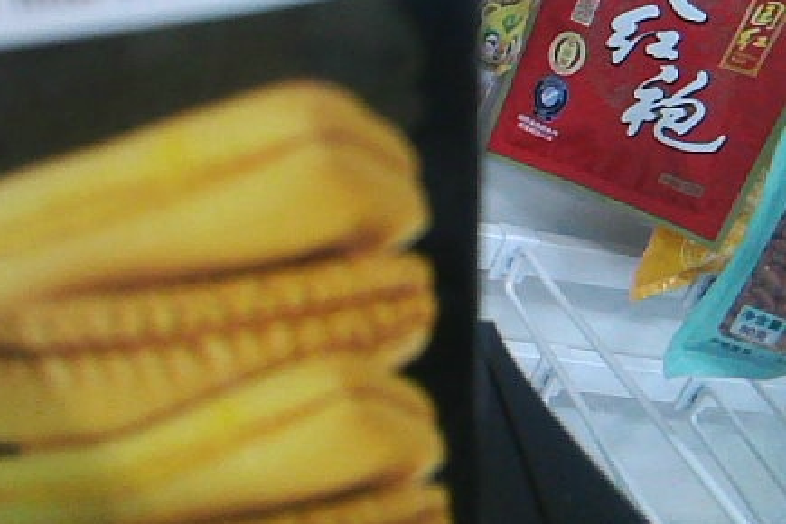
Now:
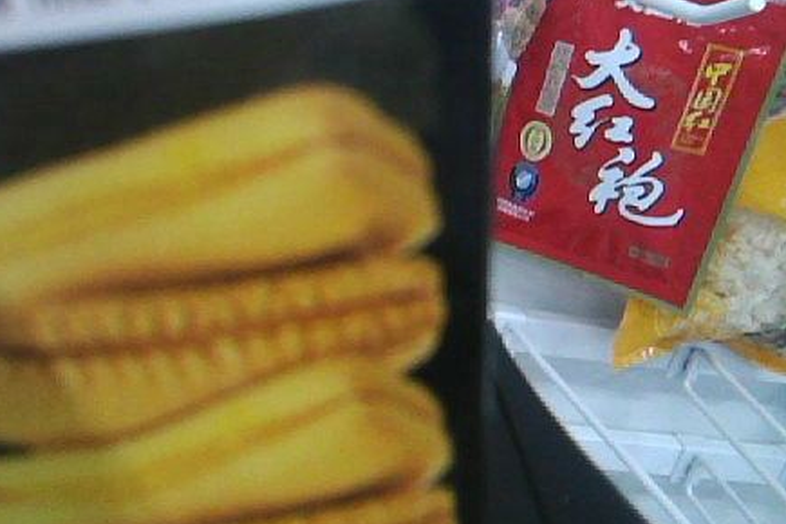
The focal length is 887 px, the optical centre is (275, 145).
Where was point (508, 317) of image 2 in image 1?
[520, 240]
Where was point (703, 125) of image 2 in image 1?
[759, 44]
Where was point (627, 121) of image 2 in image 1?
[674, 36]
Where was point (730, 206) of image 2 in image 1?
[779, 134]
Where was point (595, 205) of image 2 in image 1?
[628, 126]
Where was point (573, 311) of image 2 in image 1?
[593, 236]
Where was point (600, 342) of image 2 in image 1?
[619, 269]
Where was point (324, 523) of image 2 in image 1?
moved
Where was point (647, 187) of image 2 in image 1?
[688, 109]
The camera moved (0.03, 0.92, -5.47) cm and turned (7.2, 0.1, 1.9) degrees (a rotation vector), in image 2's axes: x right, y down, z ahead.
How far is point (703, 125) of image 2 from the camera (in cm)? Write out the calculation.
In image 1: (759, 44)
Lens distortion: small
With the camera's turn undone = (759, 44) rotated by (-7.2, -0.1, -1.9) degrees = (752, 140)
Disparity in x = 752 − 703 = 49 px
Pixels from centre = 752 − 275 = 477 px
Depth = (focal length × move right − pixels from centre × move ahead) ÷ disparity = (887 × 0.03 − 477 × (-5.47)) ÷ 49 = (26.61 − (-2609.19)) ÷ 49 = 2635.8 ÷ 49 = 53.8 cm
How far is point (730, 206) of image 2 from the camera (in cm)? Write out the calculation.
In image 1: (779, 134)
Lens distortion: small
With the camera's turn undone = (779, 134) rotated by (-7.2, -0.1, -1.9) degrees = (781, 229)
Disparity in x = 781 − 730 = 51 px
Pixels from centre = 781 − 275 = 506 px
Depth = (focal length × move right − pixels from centre × move ahead) ÷ disparity = (887 × 0.03 − 506 × (-5.47)) ÷ 51 = (26.61 − (-2767.82)) ÷ 51 = 2794.43 ÷ 51 = 54.8 cm
